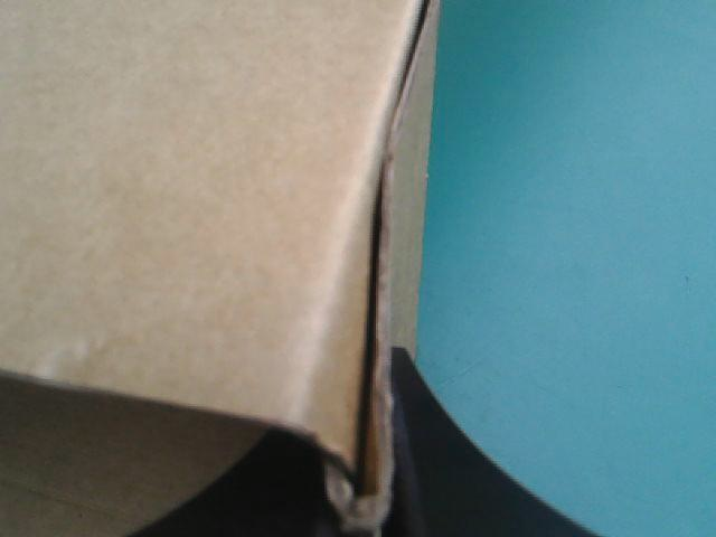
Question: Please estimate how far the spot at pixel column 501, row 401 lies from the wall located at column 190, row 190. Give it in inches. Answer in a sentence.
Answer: In the real scene, the spot at pixel column 501, row 401 and the wall located at column 190, row 190 are separated by 7.6 inches, point to point.

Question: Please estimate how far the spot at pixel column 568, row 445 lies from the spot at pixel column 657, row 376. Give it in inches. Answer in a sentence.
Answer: In the real scene, the spot at pixel column 568, row 445 and the spot at pixel column 657, row 376 are separated by 2.0 inches, point to point.

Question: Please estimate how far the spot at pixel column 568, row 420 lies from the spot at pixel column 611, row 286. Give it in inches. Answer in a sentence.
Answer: In the real scene, the spot at pixel column 568, row 420 and the spot at pixel column 611, row 286 are separated by 2.7 inches, point to point.

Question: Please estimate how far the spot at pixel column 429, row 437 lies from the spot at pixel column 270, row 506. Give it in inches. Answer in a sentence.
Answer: In the real scene, the spot at pixel column 429, row 437 and the spot at pixel column 270, row 506 are separated by 1.1 inches, point to point.

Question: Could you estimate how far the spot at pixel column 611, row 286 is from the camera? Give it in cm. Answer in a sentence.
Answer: The spot at pixel column 611, row 286 sits 26.1 centimetres from the camera.

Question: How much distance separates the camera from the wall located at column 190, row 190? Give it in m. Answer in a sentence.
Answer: From the lens, the wall located at column 190, row 190 is about 0.089 metres away.

